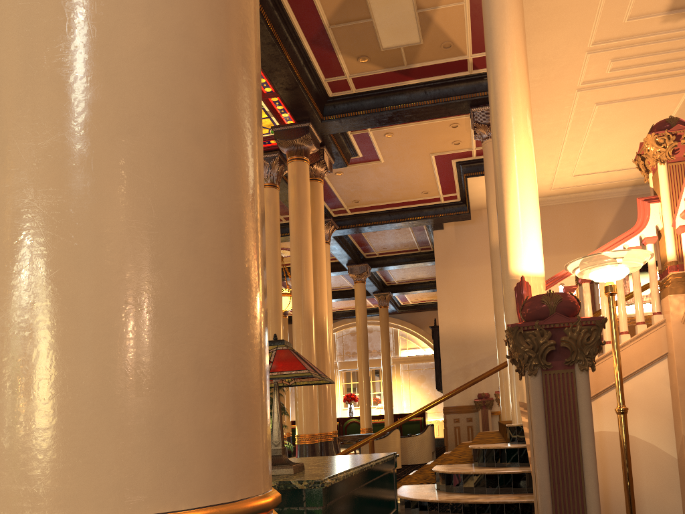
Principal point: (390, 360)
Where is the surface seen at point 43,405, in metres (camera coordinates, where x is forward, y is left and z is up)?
(0.52, 0.31, -0.04)

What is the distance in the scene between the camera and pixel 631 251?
3722 mm

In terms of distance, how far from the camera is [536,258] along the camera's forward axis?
15.4ft

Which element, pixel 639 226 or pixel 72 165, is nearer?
pixel 72 165

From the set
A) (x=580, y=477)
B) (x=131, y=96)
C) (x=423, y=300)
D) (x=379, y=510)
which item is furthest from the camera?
(x=423, y=300)

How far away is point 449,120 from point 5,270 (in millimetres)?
10556

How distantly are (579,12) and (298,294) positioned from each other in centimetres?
554

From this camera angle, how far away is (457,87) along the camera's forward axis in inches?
353

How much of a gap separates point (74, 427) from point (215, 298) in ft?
0.60

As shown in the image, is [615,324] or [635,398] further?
[635,398]

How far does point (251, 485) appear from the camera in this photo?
2.09 ft

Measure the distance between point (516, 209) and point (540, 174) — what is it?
903cm

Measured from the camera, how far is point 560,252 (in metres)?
14.2

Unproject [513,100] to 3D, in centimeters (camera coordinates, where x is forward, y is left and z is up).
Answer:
(484, -101, 217)

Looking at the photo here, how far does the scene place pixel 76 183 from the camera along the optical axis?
55 centimetres

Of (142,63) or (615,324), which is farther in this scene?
(615,324)

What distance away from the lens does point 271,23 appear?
23.5ft

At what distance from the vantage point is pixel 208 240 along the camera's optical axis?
2.00 ft

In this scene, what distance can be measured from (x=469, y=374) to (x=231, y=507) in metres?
14.1

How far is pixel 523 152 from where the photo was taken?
15.7 feet

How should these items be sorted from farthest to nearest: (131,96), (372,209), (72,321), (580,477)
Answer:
(372,209) → (580,477) → (131,96) → (72,321)

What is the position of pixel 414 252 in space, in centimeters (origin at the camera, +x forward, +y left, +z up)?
(1784, -75, 331)

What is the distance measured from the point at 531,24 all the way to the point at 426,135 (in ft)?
9.83
